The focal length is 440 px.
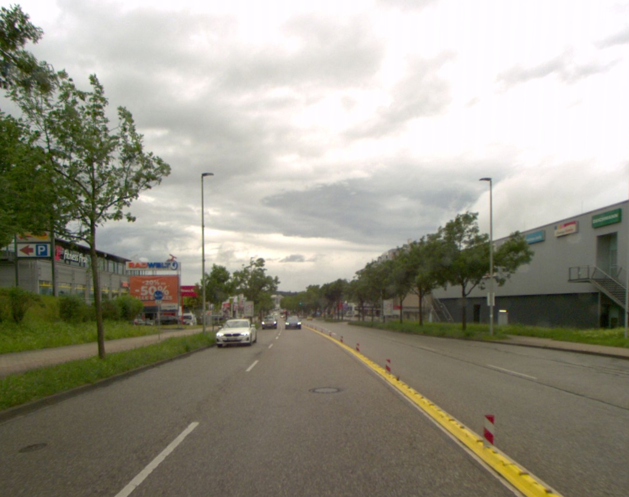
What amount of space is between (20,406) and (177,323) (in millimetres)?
43452

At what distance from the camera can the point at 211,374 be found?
12.4 metres

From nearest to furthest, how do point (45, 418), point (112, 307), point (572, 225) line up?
point (45, 418) → point (112, 307) → point (572, 225)

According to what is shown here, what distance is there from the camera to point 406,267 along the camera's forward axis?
39804mm

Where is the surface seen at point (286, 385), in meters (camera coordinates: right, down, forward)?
(-0.66, 3.23, 9.85)

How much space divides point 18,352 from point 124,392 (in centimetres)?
1028

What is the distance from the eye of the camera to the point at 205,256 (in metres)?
27.5

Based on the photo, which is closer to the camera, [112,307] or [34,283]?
[112,307]

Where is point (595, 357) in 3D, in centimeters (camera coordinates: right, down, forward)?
(1109, 436, 1699)

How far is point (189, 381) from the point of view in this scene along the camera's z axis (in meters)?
11.1

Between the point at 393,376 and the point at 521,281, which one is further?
the point at 521,281

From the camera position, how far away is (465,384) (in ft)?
32.6

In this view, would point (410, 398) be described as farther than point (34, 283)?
No

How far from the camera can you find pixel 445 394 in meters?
8.60

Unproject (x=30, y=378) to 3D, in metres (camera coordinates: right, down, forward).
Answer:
(-6.72, 3.07, 9.86)

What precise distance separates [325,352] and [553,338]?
16.3 m

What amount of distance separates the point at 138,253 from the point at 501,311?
1697 inches

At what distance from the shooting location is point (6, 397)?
25.0 feet

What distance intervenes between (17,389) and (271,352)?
37.9 feet

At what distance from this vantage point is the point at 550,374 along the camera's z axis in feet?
39.6

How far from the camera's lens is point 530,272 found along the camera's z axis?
157 feet

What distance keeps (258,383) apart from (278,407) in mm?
2946

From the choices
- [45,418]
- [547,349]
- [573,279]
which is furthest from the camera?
[573,279]
